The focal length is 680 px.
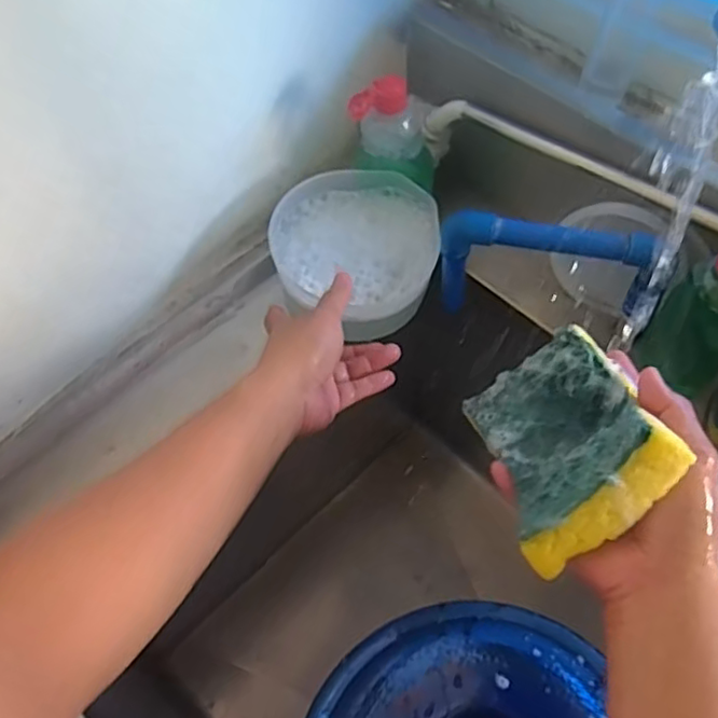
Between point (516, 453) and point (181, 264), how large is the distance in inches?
13.86

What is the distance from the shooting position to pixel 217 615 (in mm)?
824

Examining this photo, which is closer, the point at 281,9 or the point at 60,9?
the point at 60,9

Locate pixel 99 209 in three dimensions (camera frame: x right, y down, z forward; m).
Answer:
(-0.189, -0.109, 0.518)

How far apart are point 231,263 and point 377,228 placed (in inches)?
5.55

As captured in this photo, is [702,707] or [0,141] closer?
[702,707]

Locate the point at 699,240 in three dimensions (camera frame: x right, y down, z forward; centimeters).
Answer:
(25.7, -8.8, 50.0)

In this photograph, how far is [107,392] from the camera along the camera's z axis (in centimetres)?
60.4

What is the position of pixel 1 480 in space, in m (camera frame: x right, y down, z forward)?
(-0.285, 0.099, 0.568)

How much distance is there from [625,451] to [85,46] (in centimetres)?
40.2

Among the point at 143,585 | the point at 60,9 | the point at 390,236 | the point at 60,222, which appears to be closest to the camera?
the point at 143,585

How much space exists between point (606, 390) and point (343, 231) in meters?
0.303

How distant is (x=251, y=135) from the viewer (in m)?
0.589

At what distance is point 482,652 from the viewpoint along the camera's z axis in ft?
1.508

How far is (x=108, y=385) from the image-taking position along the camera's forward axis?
0.604m

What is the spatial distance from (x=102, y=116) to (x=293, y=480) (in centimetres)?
52.6

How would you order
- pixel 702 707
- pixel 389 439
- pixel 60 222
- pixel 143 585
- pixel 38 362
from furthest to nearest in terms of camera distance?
1. pixel 389 439
2. pixel 38 362
3. pixel 60 222
4. pixel 143 585
5. pixel 702 707

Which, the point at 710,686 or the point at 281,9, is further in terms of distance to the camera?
the point at 281,9

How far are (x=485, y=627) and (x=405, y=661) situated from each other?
0.199 feet

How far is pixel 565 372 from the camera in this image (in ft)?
1.391

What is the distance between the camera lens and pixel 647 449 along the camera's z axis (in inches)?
12.79

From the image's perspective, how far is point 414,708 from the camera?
43.9 cm

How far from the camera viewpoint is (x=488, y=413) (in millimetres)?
438
